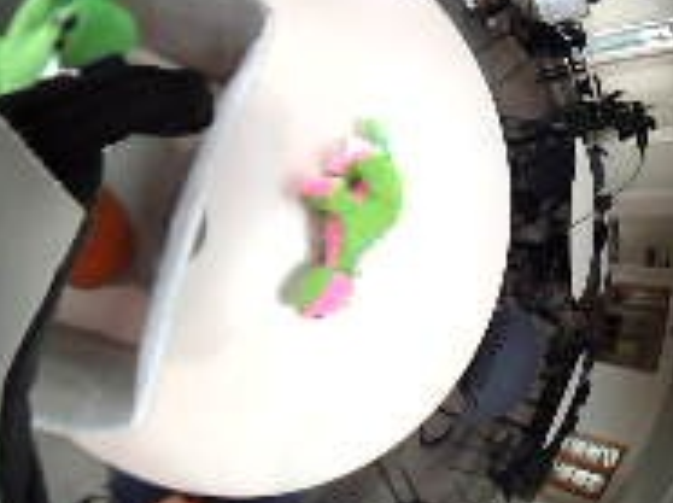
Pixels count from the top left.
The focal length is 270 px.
From where the picture was taken, pixel [287, 150] is about 13.5 inches away.
Pixel [403, 48] is at a depth of 16.2 inches.
Measured from the camera, pixel [262, 320] is 13.4 inches away.
